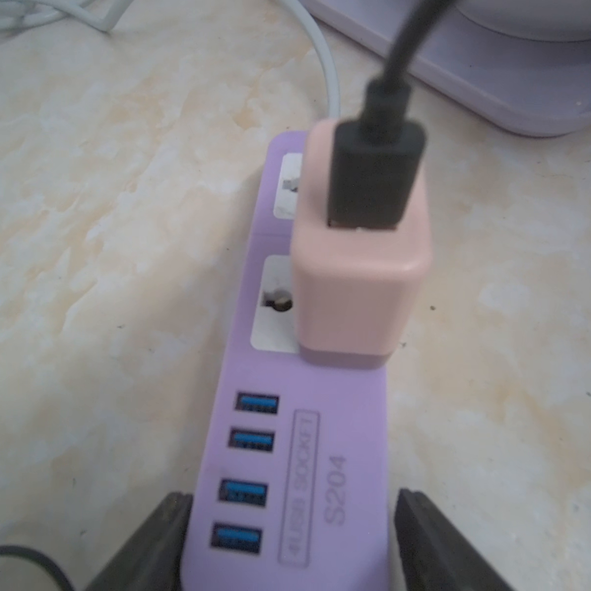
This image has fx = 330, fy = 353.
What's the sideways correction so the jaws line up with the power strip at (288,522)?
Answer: right: 0.2 cm
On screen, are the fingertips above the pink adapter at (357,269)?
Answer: no
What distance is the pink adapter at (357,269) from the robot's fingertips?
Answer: 6.6 cm
